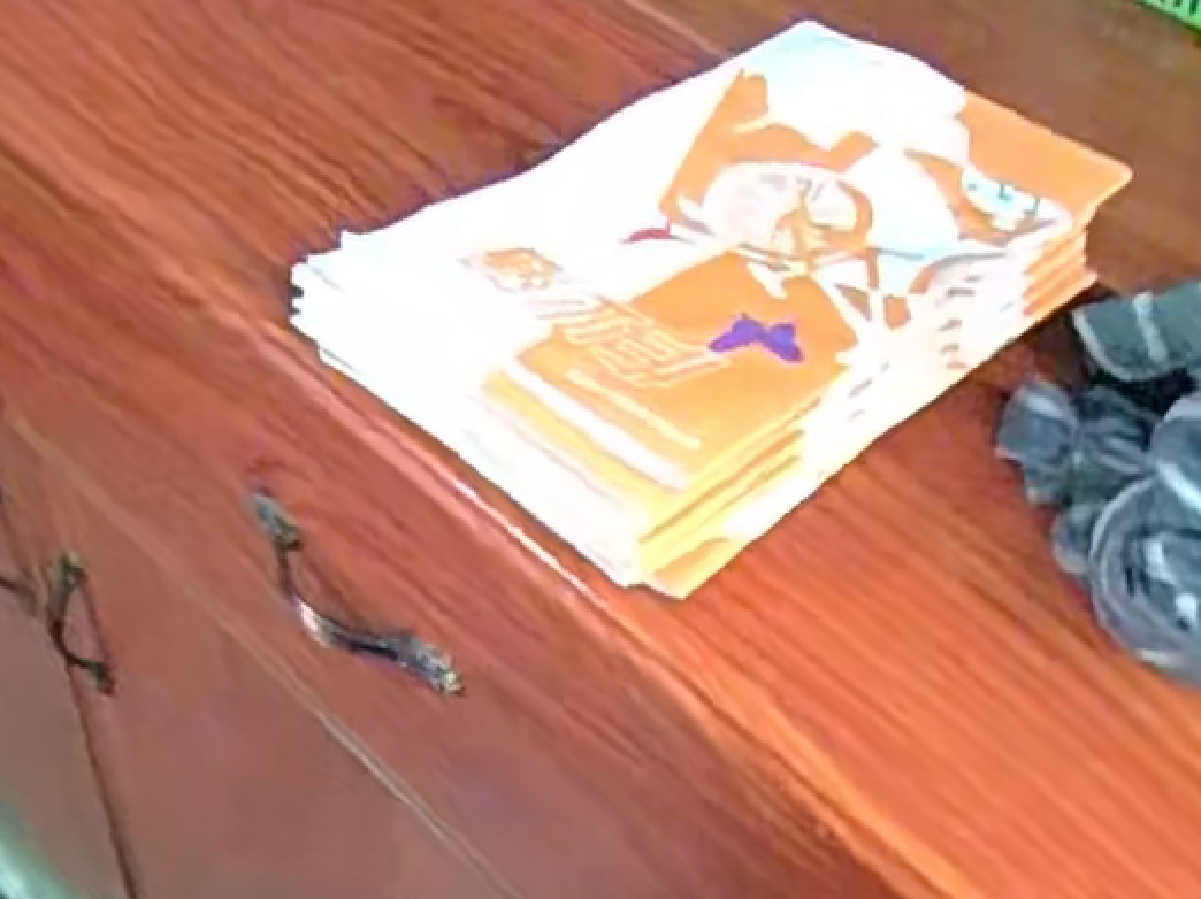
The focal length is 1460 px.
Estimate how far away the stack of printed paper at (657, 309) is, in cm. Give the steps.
Edges: (294, 325), (1126, 172)
True size ≈ 24.2 cm
Size in the image = sqrt((1126 - 294)^2 + (325 - 172)^2) = 846 px
Distance = focal length * true size / size in the image = 1460 * 24.2 / 846 = 41.8 cm
